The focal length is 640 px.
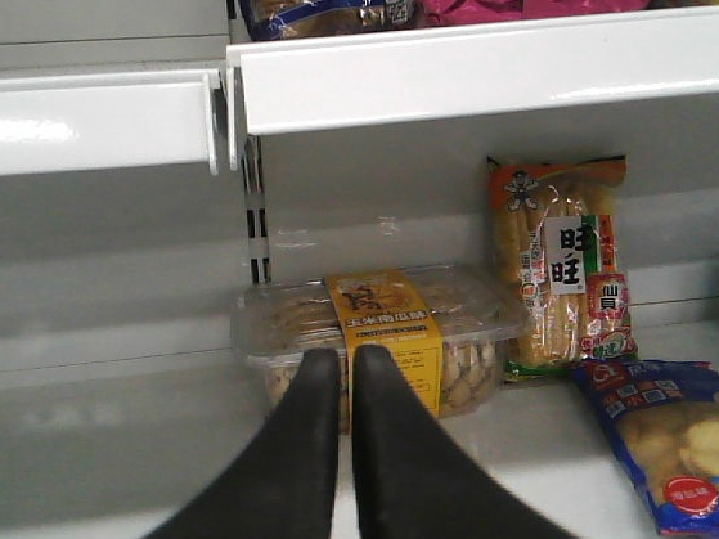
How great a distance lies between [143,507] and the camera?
1.497 ft

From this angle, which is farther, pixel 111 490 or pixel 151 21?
pixel 151 21

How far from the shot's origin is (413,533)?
0.211ft

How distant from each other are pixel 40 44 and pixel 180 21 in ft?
0.386

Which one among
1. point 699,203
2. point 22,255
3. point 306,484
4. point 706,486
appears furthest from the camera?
point 699,203

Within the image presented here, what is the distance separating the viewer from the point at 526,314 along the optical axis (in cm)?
51.9

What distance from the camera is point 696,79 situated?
0.238 metres

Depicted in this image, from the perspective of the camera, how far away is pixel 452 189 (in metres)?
0.611

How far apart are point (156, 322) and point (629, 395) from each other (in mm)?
419

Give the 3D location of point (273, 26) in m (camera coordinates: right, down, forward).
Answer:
(-0.062, -0.175, 0.449)

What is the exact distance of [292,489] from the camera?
2.89 inches

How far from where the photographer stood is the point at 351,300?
1.779 ft

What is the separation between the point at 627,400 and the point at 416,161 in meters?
0.269

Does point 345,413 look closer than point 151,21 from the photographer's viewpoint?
Yes

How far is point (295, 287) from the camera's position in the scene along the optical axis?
590 mm

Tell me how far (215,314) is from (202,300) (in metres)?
0.019

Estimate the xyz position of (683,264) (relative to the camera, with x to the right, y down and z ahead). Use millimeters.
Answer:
(336, -6, 677)
